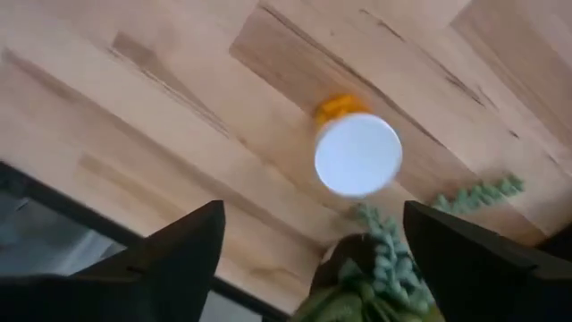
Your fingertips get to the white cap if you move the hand 2.2 cm to the right, 1.0 cm up and 4.4 cm forward.
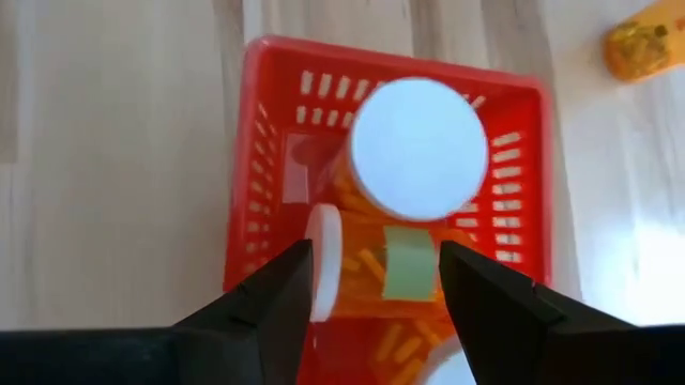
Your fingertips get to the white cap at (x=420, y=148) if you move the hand 1.1 cm to the right, 3.1 cm up and 1.0 cm forward.
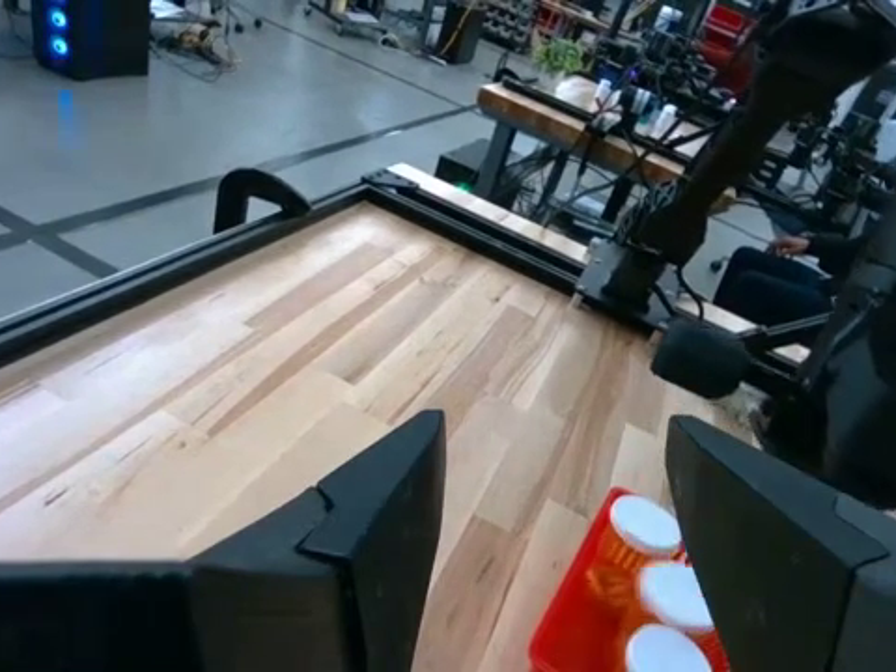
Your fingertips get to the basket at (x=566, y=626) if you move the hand 2.0 cm to the right, 20.0 cm down and 15.6 cm forward.
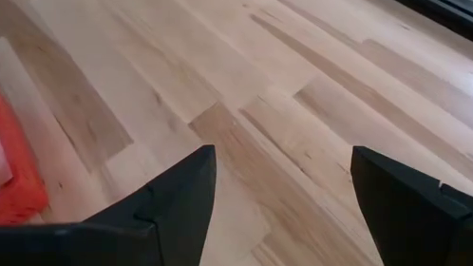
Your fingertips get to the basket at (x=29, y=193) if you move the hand 17.4 cm to the left, 8.0 cm down and 8.4 cm forward.
